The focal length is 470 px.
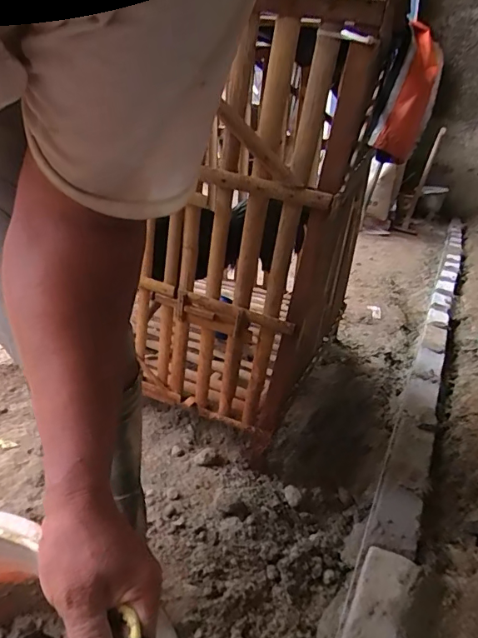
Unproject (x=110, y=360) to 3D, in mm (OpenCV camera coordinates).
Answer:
(-100, 32, 361)

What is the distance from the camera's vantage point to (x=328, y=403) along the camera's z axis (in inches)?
50.04

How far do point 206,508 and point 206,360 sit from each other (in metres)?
0.26

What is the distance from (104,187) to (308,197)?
14.69 inches

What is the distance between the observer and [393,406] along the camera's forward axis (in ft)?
4.10

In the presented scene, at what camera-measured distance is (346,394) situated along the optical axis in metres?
1.32

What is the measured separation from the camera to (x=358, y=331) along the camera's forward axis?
1617mm

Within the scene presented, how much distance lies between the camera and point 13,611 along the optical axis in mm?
467

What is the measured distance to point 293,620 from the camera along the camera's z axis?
66.1 centimetres

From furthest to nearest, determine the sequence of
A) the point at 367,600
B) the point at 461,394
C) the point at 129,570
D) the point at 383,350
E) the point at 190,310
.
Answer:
1. the point at 383,350
2. the point at 461,394
3. the point at 190,310
4. the point at 367,600
5. the point at 129,570

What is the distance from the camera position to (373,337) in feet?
5.24

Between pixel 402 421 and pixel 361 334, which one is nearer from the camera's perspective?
pixel 402 421

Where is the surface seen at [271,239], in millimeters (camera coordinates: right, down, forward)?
(47, -117, 685)

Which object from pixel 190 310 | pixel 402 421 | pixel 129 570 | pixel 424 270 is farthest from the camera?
pixel 424 270

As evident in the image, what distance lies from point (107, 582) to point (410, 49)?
788 mm

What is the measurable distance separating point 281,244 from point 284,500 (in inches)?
20.10

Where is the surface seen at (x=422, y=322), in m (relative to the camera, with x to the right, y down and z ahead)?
(0.681, 0.014, 1.727)

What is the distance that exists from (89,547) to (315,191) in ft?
1.59

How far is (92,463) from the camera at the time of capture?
33.5 centimetres

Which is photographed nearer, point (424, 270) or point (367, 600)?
point (367, 600)

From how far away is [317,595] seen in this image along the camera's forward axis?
0.71 metres

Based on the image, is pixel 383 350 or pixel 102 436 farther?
pixel 383 350

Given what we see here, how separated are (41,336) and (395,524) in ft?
2.24
